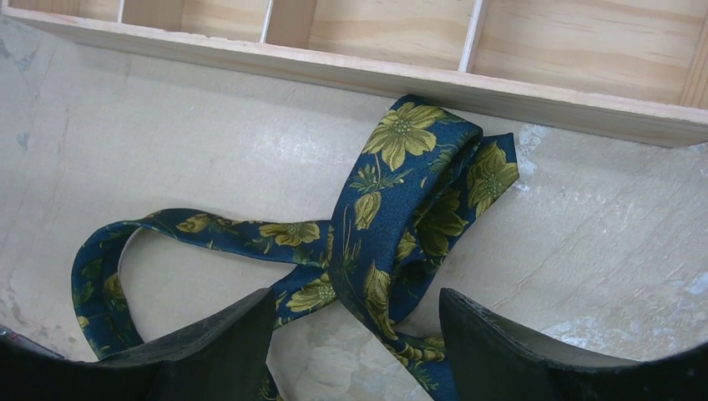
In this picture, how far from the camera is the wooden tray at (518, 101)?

0.173 m

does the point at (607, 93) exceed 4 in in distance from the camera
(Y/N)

Y

